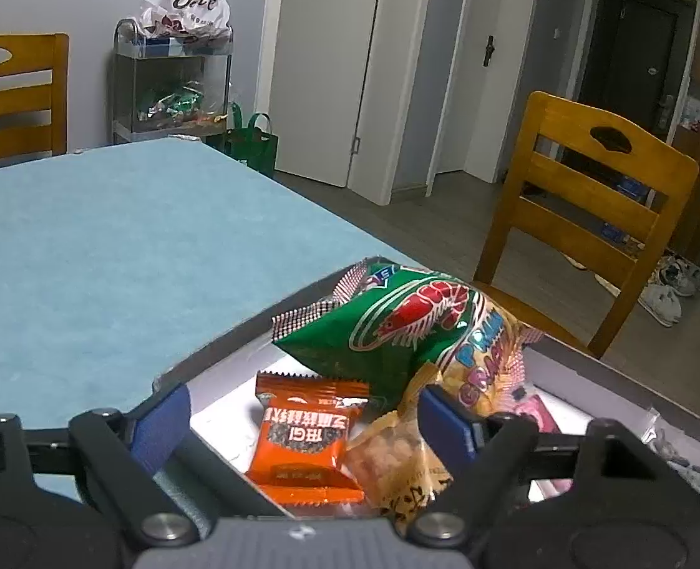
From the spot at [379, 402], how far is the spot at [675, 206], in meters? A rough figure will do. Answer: That's roughly 0.88 m.
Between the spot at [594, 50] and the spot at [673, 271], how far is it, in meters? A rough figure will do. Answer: ~2.05 m
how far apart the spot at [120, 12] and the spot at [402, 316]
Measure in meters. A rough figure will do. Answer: Best guess: 1.47 m.
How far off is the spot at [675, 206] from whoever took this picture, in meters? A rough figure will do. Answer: The depth is 0.77 m.
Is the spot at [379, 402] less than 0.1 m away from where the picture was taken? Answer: no
